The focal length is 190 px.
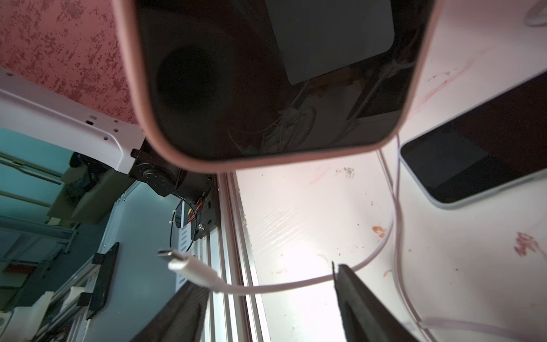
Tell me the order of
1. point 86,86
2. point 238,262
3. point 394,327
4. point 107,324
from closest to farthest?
point 394,327 → point 238,262 → point 107,324 → point 86,86

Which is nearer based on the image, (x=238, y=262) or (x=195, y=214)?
(x=238, y=262)

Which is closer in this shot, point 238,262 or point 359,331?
point 359,331

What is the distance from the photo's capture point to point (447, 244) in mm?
159

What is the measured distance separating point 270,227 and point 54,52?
0.634m

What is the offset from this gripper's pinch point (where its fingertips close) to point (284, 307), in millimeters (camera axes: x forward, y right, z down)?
(120, 16, 96)

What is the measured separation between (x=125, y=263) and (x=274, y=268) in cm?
46.6

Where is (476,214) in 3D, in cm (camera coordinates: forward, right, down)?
(15.7, 17.0, 3.6)

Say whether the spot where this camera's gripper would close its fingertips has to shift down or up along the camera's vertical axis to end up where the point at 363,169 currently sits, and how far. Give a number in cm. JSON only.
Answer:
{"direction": "up", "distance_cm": 4.8}

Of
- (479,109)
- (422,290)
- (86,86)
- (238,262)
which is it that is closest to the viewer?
(422,290)

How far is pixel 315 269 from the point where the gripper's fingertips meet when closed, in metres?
0.139

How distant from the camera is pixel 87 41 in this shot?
1.492 ft

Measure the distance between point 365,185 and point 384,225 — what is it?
0.045 m

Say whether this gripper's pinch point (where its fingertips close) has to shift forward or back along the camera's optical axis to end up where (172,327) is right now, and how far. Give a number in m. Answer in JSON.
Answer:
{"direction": "back", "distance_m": 0.026}

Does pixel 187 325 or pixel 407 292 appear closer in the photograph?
pixel 187 325

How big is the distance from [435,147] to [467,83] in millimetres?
82

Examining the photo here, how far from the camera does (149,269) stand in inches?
16.30

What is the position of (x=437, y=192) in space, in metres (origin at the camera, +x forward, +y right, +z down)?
(0.172, 0.151, 0.021)

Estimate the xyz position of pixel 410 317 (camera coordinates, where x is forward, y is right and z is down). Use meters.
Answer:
(0.154, 0.113, 0.112)

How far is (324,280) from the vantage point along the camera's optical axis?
0.665ft

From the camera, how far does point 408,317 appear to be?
0.154 metres

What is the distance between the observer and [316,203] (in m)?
0.248

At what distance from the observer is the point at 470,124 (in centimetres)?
18.0

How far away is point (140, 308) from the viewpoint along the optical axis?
37.0cm

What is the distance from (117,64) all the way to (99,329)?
0.588m

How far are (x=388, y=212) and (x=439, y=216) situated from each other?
0.039 m

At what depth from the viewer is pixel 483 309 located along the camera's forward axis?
5.28 inches
